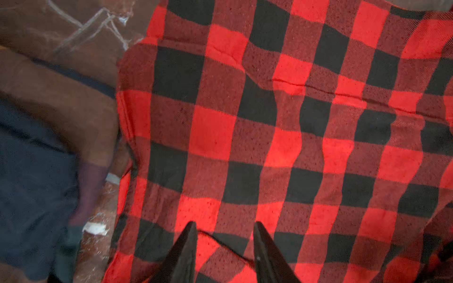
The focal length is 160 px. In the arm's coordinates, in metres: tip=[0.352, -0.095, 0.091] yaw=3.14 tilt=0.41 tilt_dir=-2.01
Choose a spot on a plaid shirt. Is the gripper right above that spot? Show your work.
Plaid shirt: at (285, 105)
Going straight down, the gripper lands at: (211, 187)
Error right in the image ≈ 0.080 m
Error up in the image ≈ 0.078 m
Image right, in the arm's axes = (cos(yaw), sin(yaw)) = (cos(3.14), sin(3.14)) = (-1.000, 0.002)
Image up, in the arm's axes = (-sin(yaw), cos(yaw)) = (-0.002, -1.000)
Move = error right · image right + error up · image up = 0.080 · (-1.000, 0.002) + 0.078 · (-0.002, -1.000) = (-0.080, -0.078) m
Goal = tip + move = (0.352, -0.095) + (-0.080, -0.078) = (0.272, -0.173) m
Distance to move = √((-0.080)² + (-0.078)²) = 0.112 m
Lined up (within 0.02 m)? 0.112 ≥ 0.02, so no
